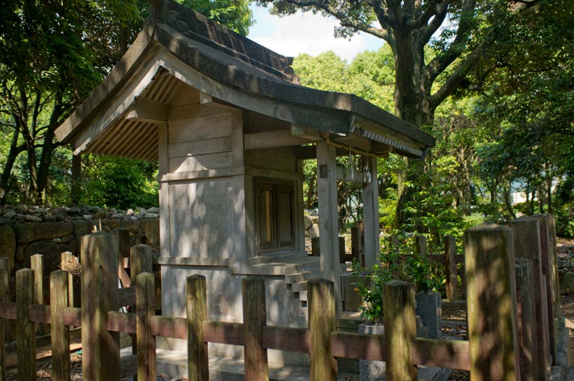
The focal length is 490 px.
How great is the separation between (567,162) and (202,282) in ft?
42.5

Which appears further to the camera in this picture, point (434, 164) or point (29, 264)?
point (434, 164)

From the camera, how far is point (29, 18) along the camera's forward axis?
8.94 meters

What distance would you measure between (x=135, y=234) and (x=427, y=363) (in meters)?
8.73

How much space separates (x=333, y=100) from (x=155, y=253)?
6.89 meters

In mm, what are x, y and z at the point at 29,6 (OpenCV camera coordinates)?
(-4549, -3259, 8600)

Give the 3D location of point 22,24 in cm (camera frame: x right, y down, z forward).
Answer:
(-493, -311, 910)

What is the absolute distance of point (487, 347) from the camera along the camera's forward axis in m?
2.23

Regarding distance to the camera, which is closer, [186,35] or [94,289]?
[94,289]

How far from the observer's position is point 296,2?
1561 cm

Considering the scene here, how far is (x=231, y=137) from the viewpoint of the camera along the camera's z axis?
5668 mm

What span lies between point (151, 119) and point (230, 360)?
2936 mm

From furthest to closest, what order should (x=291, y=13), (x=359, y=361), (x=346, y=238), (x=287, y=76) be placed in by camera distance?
(x=346, y=238) > (x=291, y=13) > (x=287, y=76) > (x=359, y=361)

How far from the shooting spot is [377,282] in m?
4.98

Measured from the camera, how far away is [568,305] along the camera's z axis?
10.4m

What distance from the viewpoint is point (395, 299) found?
7.87 feet

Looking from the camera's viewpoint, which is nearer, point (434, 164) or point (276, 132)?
point (276, 132)

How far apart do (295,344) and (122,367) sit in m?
1.42

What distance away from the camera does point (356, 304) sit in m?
5.76

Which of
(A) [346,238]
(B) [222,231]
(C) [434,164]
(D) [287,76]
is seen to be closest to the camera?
(B) [222,231]

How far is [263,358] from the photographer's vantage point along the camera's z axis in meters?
2.77

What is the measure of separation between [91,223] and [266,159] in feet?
15.6

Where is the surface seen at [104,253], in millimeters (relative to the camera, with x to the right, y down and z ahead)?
(-1223, 422, 3293)
